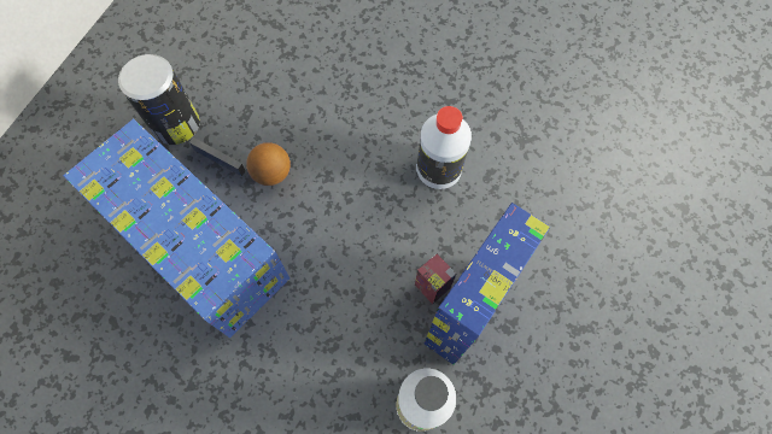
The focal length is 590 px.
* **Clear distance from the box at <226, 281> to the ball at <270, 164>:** 6 centimeters
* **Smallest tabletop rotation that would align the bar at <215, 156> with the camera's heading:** 61°
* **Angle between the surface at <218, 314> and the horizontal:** 89°
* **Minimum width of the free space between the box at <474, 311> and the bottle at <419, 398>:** 3 centimeters
